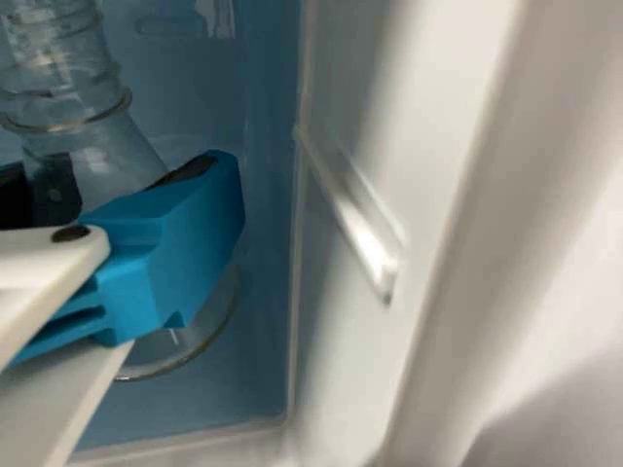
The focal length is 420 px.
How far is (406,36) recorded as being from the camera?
0.234ft

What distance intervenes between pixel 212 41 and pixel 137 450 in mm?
200

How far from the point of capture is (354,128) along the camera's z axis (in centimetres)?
9.4

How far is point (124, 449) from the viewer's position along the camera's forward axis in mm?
196

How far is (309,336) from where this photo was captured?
15.2 centimetres

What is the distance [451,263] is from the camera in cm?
6.9

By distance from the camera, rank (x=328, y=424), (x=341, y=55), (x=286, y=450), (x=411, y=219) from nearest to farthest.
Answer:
1. (x=411, y=219)
2. (x=341, y=55)
3. (x=328, y=424)
4. (x=286, y=450)

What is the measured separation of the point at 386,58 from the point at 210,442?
0.19m

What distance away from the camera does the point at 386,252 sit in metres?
0.08

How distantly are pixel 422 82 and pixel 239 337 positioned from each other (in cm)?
20.0

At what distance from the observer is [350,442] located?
0.393ft

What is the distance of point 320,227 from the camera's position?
125mm

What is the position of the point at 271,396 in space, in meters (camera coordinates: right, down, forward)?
(-0.019, 0.083, 0.218)

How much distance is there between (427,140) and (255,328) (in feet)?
0.64

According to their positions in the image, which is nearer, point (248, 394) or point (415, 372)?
point (415, 372)

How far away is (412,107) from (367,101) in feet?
0.06

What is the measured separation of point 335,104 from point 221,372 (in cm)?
17.0

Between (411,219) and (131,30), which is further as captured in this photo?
(131,30)

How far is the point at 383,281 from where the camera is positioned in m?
0.08

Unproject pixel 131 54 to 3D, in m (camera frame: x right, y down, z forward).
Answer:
(-0.088, -0.090, 0.214)

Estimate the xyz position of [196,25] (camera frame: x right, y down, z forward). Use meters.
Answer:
(-0.055, -0.103, 0.211)

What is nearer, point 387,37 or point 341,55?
point 387,37

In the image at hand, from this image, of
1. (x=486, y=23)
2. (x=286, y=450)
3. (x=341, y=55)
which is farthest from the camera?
(x=286, y=450)
